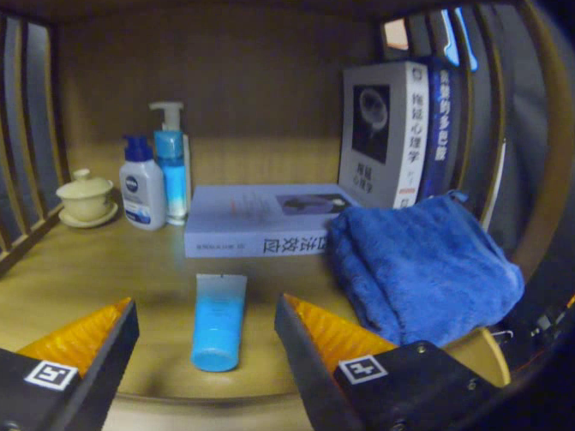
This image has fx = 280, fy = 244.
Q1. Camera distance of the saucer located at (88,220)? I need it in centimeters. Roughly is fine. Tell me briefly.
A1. 30cm from the camera.

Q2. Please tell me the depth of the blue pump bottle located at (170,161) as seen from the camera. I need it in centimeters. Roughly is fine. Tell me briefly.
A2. About 31cm from the camera.

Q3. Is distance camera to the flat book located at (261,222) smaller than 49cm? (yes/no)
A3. yes

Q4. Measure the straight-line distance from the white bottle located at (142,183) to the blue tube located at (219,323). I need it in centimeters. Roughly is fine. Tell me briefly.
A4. It's about 22cm.

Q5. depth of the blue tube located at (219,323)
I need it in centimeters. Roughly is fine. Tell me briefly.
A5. Approximately 17cm.

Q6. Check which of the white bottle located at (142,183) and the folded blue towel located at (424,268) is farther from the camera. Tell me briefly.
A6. The white bottle is deeper.

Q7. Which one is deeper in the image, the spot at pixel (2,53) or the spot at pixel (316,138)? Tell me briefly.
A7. That would be the spot at pixel (316,138).

